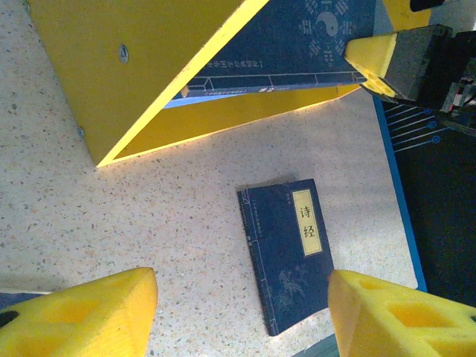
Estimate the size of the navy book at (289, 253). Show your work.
True size ≈ 18.3 cm
Edges: (275, 185), (304, 319)
Size in the image = √((304 − 275)² + (319 − 185)²) = 137 px
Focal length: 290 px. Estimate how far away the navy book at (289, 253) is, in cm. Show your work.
Depth = focal length × true size / size in the image = 290 × 18.3 / 137 = 38.7 cm
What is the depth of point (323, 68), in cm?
23.6
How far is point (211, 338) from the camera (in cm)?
31.2
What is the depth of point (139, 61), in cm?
16.5
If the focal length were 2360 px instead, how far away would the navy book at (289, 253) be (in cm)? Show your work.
Depth = focal length × true size / size in the image = 2360 × 18.3 / 137 = 315.2 cm
